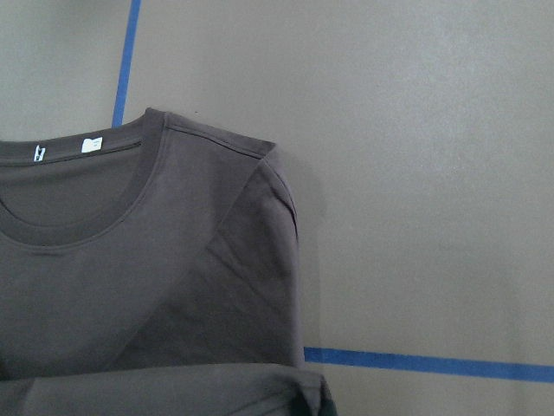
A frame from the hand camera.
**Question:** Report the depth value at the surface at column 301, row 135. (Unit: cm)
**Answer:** That's 31.7 cm.

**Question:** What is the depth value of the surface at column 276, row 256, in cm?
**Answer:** It's 29.2 cm away.

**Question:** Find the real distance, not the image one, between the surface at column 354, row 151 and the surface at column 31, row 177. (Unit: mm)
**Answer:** Estimated: 283 mm.

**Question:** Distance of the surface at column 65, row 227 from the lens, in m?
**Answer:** That's 0.338 m.

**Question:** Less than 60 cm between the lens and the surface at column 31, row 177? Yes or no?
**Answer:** yes

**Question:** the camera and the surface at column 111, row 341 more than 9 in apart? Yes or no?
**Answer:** yes

